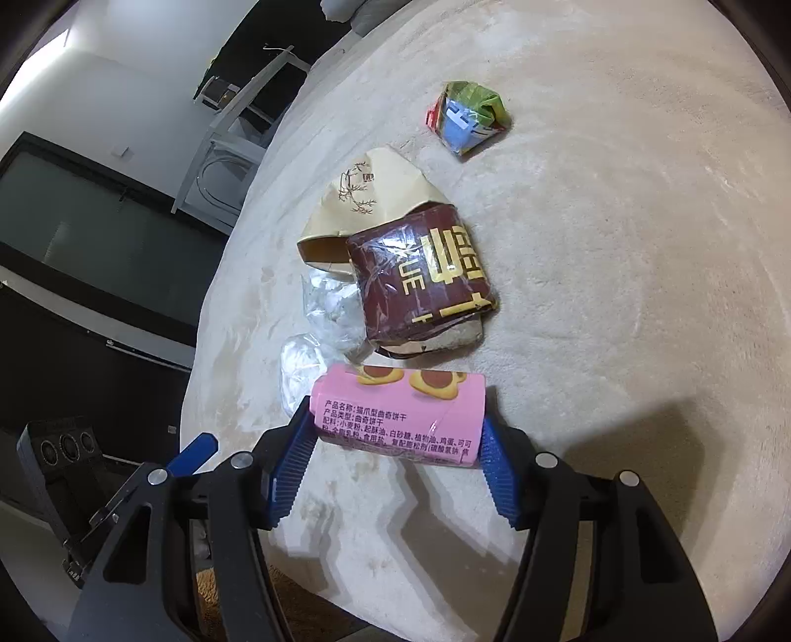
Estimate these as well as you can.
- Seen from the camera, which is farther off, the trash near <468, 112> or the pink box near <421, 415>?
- the trash
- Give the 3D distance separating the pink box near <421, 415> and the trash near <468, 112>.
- about 16.4 cm
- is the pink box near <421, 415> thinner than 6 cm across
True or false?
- true
